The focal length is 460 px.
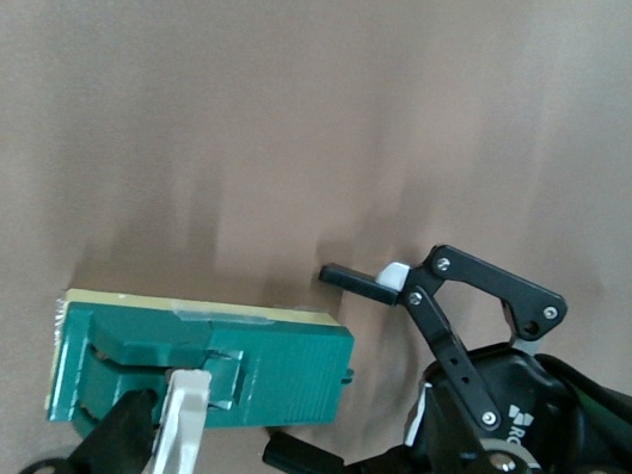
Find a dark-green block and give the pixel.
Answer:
(216, 371)

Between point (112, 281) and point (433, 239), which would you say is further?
point (433, 239)

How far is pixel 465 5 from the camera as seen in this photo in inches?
9.17

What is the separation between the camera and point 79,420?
0.544ft

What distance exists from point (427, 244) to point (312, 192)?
0.249 feet

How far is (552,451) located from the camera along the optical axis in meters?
0.185

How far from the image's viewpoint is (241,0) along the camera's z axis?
188 mm

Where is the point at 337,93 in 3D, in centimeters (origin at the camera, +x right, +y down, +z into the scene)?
(1.0, -6.7, 21.4)

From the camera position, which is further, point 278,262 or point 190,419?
point 278,262

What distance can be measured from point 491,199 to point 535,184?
3.6 centimetres

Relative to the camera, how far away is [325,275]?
0.703 feet

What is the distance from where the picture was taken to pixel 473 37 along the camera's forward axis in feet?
0.785

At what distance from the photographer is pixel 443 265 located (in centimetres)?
20.2

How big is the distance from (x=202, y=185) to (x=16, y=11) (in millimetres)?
88

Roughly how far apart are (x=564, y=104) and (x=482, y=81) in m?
0.069

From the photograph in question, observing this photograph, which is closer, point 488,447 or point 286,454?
point 488,447

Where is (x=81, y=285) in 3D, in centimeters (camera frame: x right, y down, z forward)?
(-9.3, 1.9, 18.4)

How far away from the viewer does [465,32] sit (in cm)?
23.6
